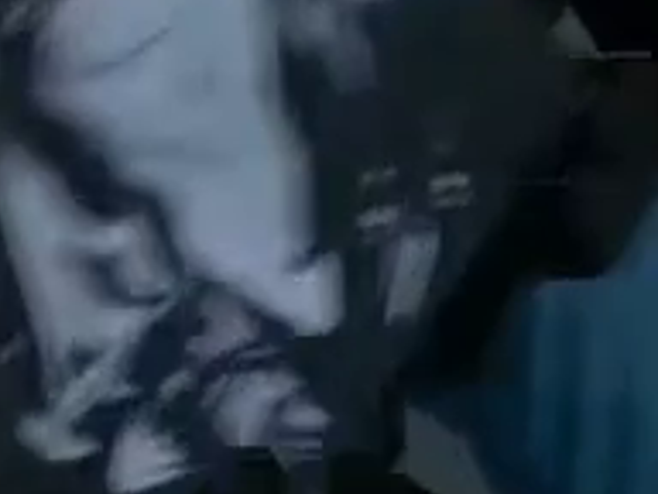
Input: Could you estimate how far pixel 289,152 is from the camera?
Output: 19.1 cm.
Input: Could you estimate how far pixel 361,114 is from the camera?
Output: 20.2 cm.
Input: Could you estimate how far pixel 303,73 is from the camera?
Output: 19.2 cm.
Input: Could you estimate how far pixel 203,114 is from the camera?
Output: 17.8 cm.
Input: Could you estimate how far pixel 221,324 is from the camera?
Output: 18.3 cm.
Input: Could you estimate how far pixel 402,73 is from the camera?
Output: 20.8 cm.
